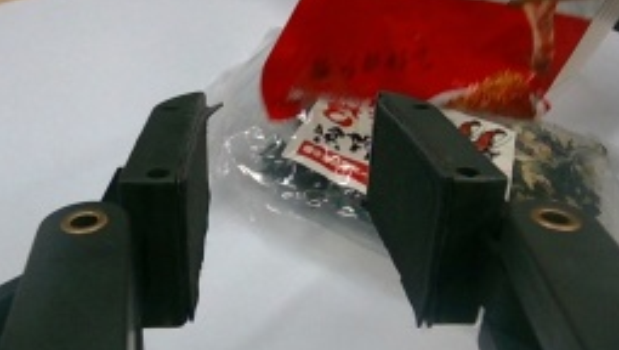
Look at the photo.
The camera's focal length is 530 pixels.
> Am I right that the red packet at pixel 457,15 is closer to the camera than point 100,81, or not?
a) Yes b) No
a
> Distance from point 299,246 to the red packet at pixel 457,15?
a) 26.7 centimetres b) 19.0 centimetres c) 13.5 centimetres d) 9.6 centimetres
c
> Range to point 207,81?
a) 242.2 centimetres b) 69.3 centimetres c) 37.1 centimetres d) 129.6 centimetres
c
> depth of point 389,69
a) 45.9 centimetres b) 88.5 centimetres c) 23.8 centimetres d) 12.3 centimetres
c
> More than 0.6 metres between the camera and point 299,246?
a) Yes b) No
b
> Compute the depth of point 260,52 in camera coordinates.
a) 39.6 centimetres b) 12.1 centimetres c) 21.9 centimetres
a
